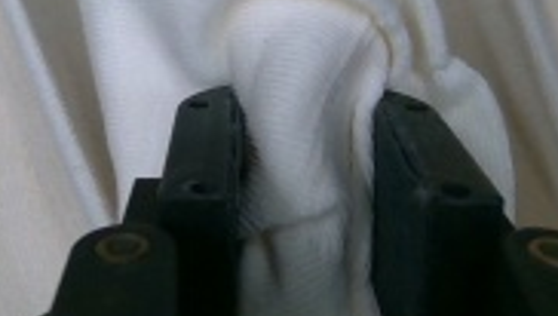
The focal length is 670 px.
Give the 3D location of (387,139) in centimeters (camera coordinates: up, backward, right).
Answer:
(0.3, -9.2, 1.5)

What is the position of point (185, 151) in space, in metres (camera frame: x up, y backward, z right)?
(0.001, -0.085, -0.012)

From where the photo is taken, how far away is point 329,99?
99 mm

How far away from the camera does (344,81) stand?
101 millimetres

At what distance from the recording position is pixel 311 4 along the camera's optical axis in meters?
0.10

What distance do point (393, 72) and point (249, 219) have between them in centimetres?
3.3

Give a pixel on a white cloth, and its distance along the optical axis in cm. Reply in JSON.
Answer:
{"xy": [277, 78], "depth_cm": 9.8}

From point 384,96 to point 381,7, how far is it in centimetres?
1.3

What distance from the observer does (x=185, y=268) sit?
0.08 metres

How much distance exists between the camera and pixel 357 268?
0.10 meters

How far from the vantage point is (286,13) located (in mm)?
100

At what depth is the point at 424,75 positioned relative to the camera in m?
0.11

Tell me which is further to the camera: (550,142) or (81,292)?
(550,142)

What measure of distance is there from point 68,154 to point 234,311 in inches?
6.70

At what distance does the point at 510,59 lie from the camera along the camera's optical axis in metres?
0.24

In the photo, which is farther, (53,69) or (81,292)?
(53,69)

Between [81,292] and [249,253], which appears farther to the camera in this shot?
[249,253]
